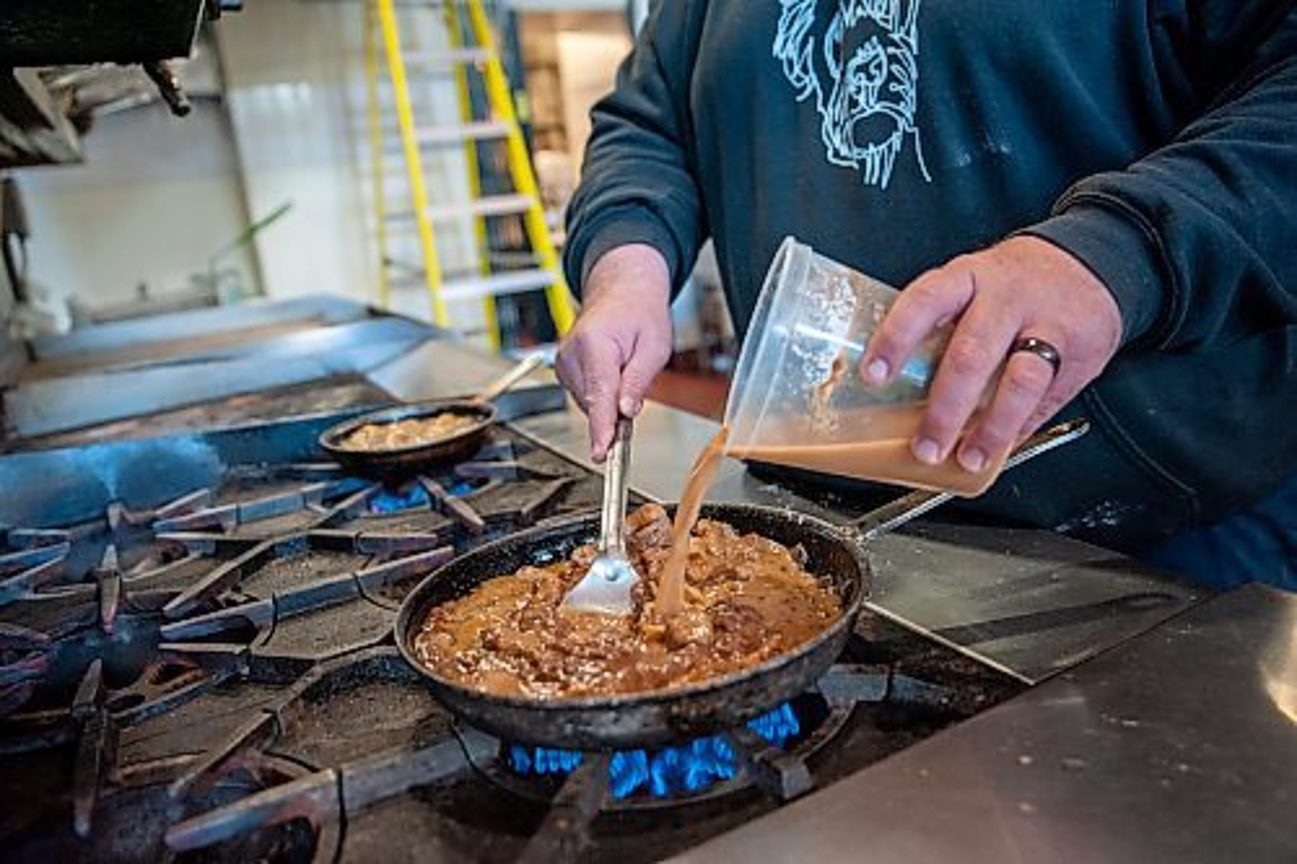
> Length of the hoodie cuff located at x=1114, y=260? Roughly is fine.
9 centimetres
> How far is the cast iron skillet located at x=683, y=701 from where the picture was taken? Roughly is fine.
75 centimetres
